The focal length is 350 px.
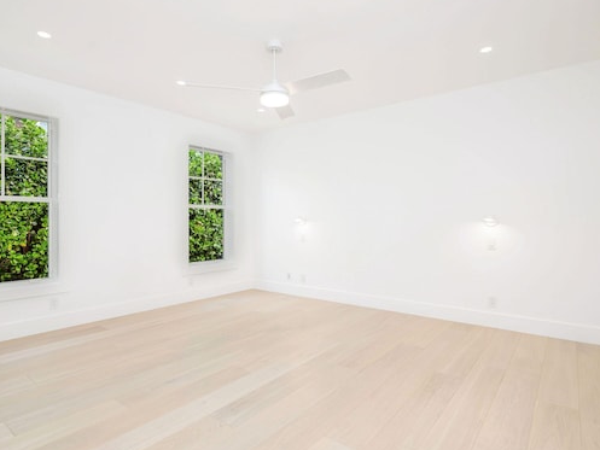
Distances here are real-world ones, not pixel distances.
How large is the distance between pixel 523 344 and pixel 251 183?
4.90m

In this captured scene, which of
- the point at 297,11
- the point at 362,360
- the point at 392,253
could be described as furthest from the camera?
the point at 392,253

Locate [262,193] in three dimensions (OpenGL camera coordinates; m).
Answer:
(-0.72, 0.60, -6.58)

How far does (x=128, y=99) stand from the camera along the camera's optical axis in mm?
4726

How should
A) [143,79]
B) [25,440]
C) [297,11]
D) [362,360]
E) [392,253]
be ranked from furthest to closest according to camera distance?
1. [392,253]
2. [143,79]
3. [362,360]
4. [297,11]
5. [25,440]

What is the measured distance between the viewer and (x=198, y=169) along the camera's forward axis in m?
5.89

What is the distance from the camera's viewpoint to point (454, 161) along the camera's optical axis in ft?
14.7

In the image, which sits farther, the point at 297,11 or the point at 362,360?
the point at 362,360

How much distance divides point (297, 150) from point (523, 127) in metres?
3.34

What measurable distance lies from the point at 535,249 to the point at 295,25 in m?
3.49

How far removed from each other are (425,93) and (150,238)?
4340mm

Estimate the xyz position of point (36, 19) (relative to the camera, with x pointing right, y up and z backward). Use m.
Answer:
(-2.18, 1.70, -2.82)

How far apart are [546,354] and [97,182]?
5.46 metres

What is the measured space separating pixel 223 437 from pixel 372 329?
2.45m

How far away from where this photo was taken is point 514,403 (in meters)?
2.47

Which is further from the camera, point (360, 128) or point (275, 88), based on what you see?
point (360, 128)

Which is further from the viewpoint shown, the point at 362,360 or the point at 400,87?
the point at 400,87

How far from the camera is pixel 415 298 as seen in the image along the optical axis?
480cm

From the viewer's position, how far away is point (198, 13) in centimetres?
276

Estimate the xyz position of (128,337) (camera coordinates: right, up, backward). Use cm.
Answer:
(-191, -125, -385)

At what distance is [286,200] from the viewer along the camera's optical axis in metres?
6.22

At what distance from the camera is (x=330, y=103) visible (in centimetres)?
491

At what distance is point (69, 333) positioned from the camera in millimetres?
3982
